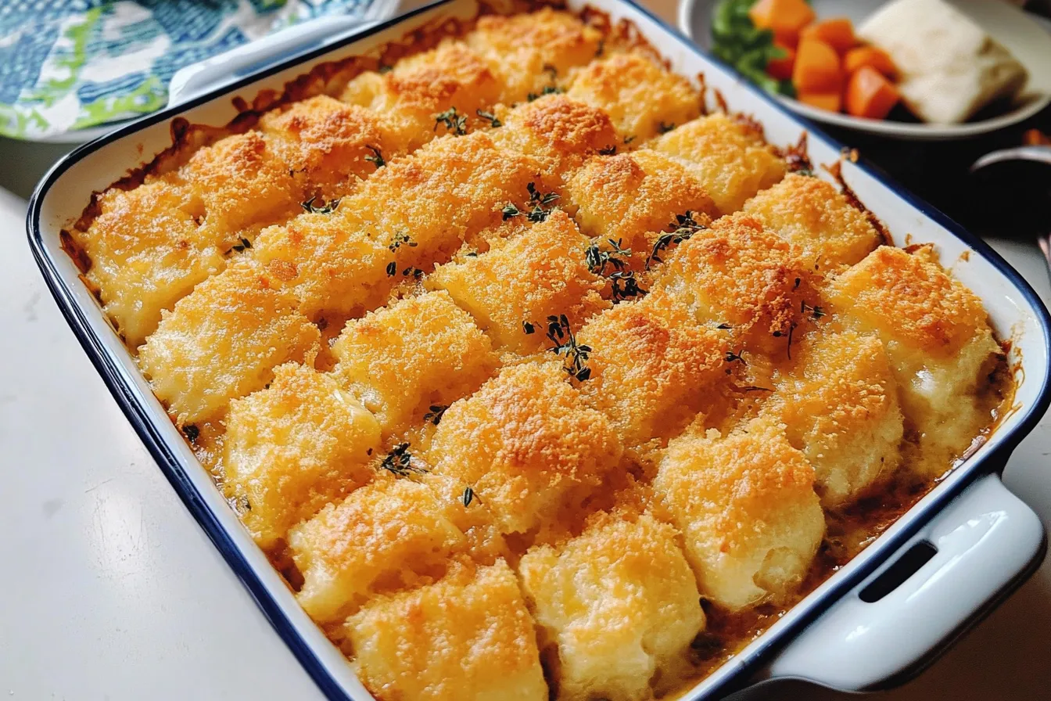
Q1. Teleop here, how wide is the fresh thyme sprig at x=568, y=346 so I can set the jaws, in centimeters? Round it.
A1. 1 centimeter

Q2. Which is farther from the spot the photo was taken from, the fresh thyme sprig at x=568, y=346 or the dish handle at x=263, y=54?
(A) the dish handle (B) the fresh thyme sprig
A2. A

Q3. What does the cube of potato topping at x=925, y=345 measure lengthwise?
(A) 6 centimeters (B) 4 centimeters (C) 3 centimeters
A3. A

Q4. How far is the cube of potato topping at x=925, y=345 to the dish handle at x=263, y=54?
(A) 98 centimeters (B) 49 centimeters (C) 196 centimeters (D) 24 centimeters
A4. D

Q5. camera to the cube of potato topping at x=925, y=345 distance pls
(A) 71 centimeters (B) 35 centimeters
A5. B

